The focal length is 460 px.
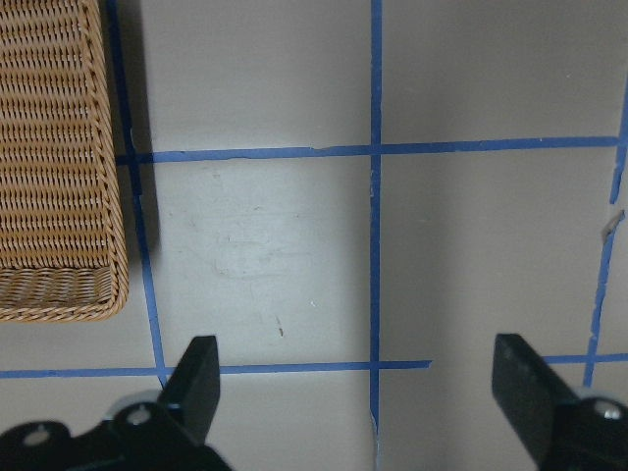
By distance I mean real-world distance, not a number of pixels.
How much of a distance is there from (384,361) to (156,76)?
1.214 ft

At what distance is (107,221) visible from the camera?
40.6 cm

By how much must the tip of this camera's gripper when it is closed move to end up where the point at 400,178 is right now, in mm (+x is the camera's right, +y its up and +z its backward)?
(65, 93, -290)

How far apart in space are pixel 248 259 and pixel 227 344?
0.102 m

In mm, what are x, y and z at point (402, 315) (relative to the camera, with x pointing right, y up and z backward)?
(86, -87, -489)

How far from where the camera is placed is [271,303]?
1.592ft

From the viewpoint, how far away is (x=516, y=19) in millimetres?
410

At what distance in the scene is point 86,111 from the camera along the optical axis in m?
0.419

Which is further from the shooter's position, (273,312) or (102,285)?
(273,312)

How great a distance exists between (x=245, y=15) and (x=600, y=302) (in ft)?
1.498

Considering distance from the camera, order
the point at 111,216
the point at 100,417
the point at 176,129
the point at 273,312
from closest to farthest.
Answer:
1. the point at 111,216
2. the point at 176,129
3. the point at 273,312
4. the point at 100,417

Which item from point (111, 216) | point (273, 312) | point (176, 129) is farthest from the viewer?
point (273, 312)

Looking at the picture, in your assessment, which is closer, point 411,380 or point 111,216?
point 111,216

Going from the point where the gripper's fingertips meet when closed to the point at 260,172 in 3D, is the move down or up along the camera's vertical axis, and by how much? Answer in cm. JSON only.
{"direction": "up", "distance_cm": 9.9}

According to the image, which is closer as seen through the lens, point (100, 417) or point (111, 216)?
point (111, 216)

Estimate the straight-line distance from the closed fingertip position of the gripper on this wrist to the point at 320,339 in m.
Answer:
0.346

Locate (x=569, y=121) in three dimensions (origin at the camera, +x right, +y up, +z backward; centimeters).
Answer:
(23.4, 10.7, -43.4)

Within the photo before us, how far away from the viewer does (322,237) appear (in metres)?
0.466

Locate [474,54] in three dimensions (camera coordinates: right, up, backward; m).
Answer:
(0.139, 0.164, -0.418)

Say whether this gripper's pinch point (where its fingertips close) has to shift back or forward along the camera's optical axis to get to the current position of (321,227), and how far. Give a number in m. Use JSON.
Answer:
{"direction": "forward", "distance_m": 0.304}

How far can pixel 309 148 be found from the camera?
44.1 centimetres

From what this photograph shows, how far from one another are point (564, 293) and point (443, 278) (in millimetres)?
130

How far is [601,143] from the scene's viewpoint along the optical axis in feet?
1.440

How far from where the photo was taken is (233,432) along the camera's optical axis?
529 millimetres

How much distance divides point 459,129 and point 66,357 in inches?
18.87

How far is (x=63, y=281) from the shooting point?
455 mm

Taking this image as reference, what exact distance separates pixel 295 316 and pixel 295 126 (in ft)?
0.648
